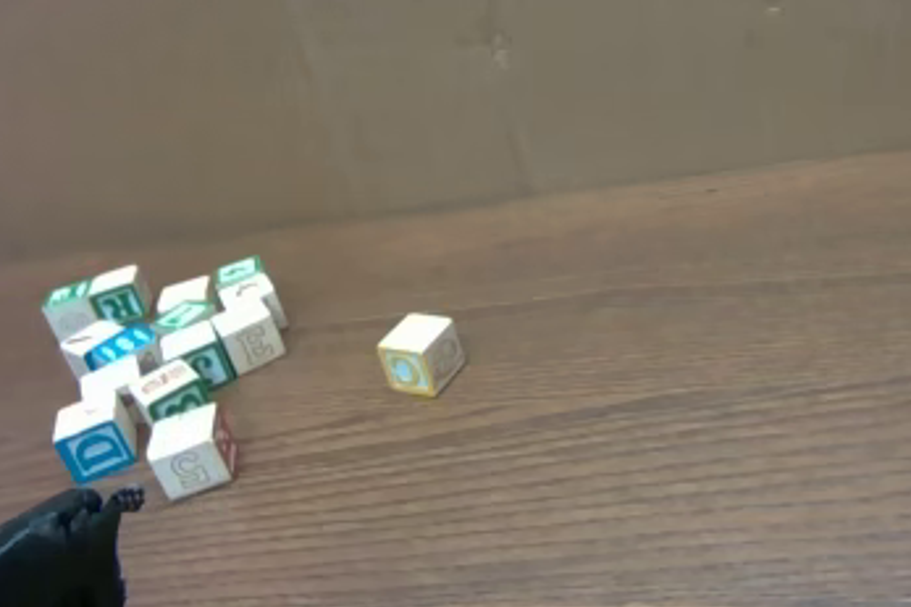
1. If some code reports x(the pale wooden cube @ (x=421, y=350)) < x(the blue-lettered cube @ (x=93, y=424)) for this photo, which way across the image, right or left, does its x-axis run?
left
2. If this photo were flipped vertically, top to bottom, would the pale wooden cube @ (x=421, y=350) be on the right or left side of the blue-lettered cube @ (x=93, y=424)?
right
